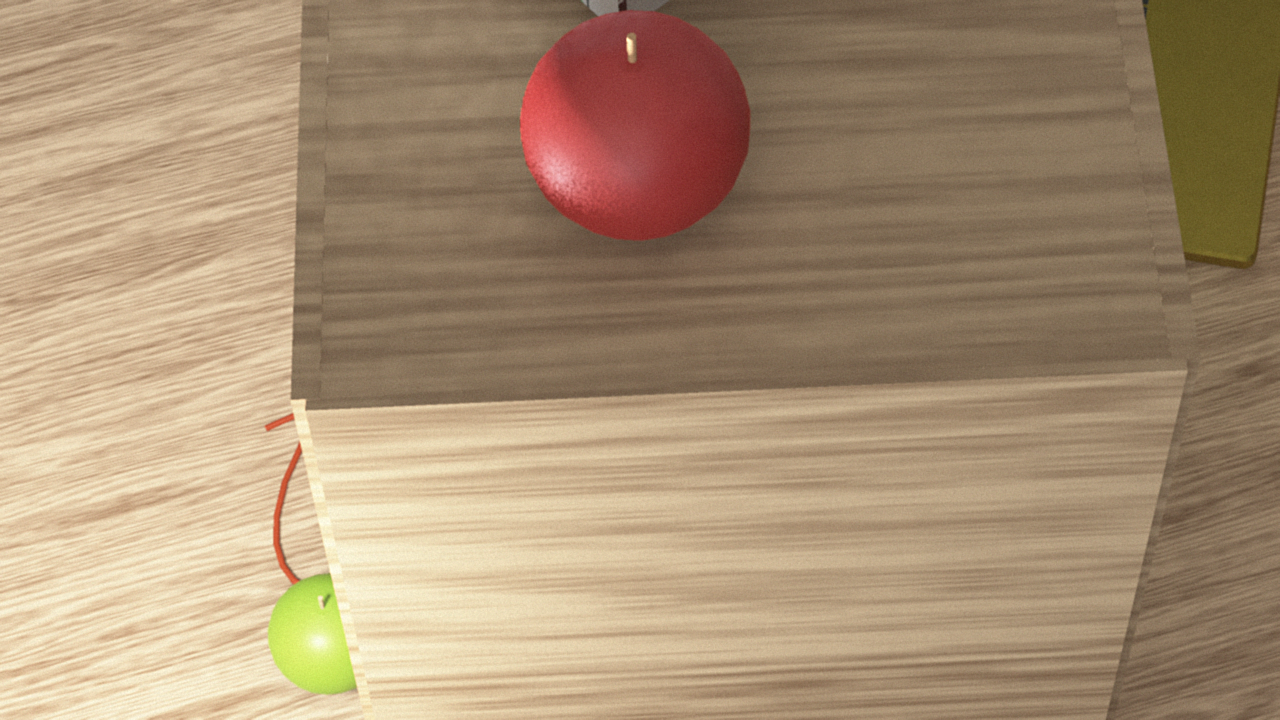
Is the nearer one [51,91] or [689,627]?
[689,627]

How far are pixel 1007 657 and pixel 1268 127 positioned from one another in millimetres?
855

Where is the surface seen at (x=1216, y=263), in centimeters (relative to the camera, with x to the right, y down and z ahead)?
(33.3, -5.6, 174.7)

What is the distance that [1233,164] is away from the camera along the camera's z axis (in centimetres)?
177.5

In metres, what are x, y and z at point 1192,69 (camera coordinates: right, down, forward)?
(0.331, -0.174, 1.813)

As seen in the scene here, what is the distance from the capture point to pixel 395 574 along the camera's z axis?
0.942 meters

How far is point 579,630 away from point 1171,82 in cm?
93.2

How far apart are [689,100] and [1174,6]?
3.455 ft

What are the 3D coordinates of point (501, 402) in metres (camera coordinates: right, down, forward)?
(-0.039, 0.012, 0.859)

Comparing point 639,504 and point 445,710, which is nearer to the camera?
point 639,504

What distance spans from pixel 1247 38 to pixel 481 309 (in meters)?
1.050

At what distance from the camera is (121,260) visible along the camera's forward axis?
1.773 meters

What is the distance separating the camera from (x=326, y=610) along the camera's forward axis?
1.576 meters

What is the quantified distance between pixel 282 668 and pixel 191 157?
14.61 inches

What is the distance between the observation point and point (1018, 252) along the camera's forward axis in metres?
0.882

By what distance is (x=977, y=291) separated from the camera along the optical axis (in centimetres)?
87.5

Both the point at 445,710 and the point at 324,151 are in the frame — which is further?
the point at 445,710

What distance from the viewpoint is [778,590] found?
96.0 cm

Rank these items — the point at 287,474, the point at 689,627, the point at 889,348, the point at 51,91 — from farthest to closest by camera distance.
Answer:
the point at 51,91
the point at 287,474
the point at 689,627
the point at 889,348

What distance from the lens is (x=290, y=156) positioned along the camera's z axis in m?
1.811

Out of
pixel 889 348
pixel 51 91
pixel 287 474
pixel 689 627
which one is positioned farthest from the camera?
pixel 51 91

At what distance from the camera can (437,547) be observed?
0.928m

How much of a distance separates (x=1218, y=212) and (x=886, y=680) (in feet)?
2.644
